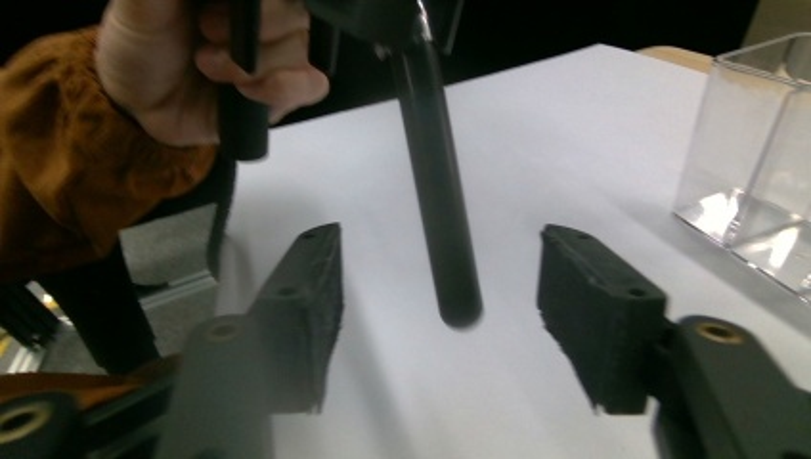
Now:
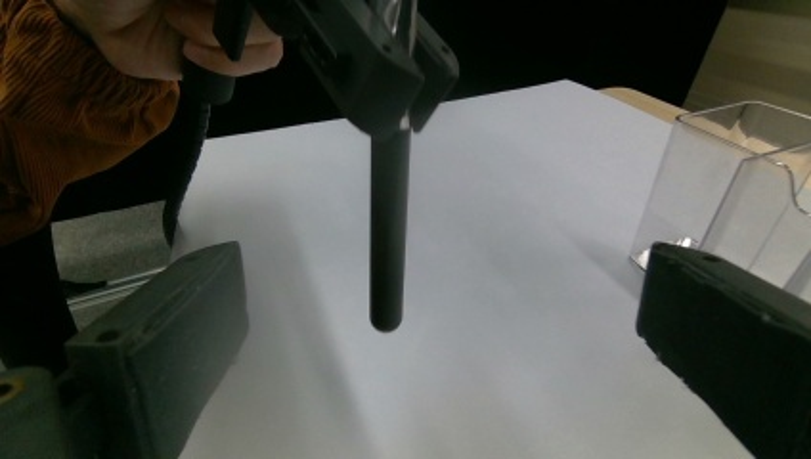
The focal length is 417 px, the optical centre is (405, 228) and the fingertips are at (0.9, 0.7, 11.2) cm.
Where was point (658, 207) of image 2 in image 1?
[701, 159]
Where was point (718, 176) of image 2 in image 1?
[762, 116]
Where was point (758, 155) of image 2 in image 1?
[803, 86]
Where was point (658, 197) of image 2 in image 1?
[700, 149]
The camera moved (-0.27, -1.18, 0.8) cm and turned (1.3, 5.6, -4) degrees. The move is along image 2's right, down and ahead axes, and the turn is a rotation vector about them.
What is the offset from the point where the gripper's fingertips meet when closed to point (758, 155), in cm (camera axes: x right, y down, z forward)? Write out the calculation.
Same point in image 1: (803, 86)
Lens distortion: small
Without the rotation = (803, 86) rotated by (-1.3, -5.6, 4) degrees = (737, 132)
Shift in y = 132 - 155 = -23 px
Pixels from centre = 132 - 228 = -96 px
Depth = (focal length * move down - pixels from centre * move ahead) / shift = (417 * (-1.18) - (-96) * 0.8) / (-23) = (-492.06 - (-76.8)) / (-23) = -415.26 / (-23) = 18.1 cm
Right of the camera ~ 15.5 cm
Down from the camera ~ -3.2 cm
From the fingertips = (right, down, depth) - fingertips = (15.5, -3.2, 18.1) - (0.9, 0.7, 11.2) = (14.6, -3.9, 6.9) cm
Between the fingers? no
